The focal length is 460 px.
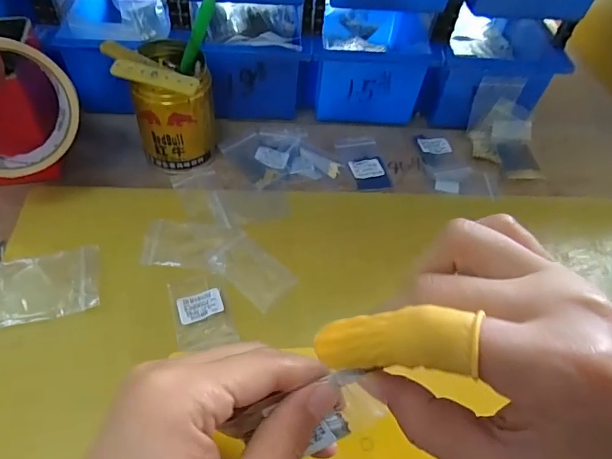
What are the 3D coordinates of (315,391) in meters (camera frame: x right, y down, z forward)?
(0.004, 0.063, 0.180)

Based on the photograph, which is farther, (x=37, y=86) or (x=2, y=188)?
(x=2, y=188)

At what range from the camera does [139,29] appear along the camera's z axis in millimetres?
490

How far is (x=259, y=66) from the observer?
409 mm

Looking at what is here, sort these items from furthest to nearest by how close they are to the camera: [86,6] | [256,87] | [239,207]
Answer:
[86,6] → [256,87] → [239,207]

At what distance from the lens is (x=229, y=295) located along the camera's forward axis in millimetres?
323

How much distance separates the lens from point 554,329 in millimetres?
138

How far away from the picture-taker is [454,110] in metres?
0.451

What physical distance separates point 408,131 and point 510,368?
36.0cm

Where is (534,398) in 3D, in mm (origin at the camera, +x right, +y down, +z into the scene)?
(63, 47, 133)

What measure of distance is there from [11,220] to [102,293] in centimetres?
11.1

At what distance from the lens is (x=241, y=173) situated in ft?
1.312

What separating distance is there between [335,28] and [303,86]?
5.14 inches

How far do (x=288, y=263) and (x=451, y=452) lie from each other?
203mm

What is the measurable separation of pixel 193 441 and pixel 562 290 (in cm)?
12.6

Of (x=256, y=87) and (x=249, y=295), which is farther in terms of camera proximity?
(x=256, y=87)

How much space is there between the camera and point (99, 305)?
30.6 centimetres

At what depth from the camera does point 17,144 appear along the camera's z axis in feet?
1.106

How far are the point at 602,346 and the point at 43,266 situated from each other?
13.18 inches

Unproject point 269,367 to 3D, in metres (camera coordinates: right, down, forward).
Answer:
(-0.014, 0.052, 0.173)

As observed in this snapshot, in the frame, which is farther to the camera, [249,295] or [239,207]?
[239,207]

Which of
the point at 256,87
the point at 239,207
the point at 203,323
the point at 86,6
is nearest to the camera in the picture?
the point at 203,323

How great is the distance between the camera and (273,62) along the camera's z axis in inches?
16.07
